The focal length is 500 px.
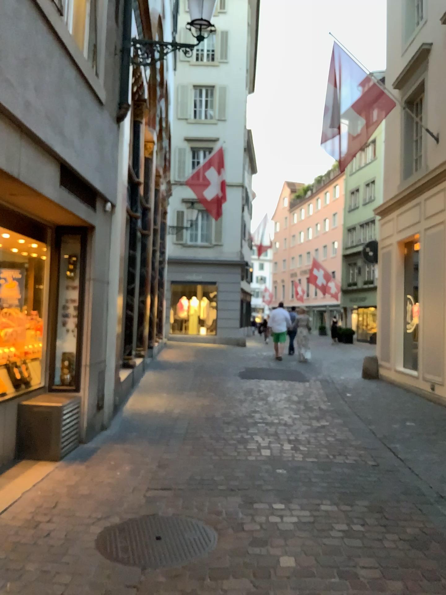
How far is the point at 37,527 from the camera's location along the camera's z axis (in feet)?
9.93

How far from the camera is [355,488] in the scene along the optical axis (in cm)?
381

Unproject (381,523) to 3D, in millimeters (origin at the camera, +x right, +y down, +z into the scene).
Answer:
(1022, 1490, 3209)

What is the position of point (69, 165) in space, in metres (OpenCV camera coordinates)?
(-1.27, -1.05, 4.17)

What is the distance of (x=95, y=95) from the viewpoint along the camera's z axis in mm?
4879

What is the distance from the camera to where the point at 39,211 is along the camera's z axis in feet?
14.3

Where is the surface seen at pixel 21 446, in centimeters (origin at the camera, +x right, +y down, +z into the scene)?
(-177, 137, 439)

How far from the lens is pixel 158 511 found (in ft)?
11.0

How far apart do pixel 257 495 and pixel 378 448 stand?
1.80 metres

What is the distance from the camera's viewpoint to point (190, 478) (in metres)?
3.96

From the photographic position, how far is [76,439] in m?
4.94

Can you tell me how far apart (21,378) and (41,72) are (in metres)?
2.63

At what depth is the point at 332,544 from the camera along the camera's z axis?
114 inches

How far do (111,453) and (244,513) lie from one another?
171 centimetres

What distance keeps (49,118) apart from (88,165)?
1008 millimetres

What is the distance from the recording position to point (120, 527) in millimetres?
3100
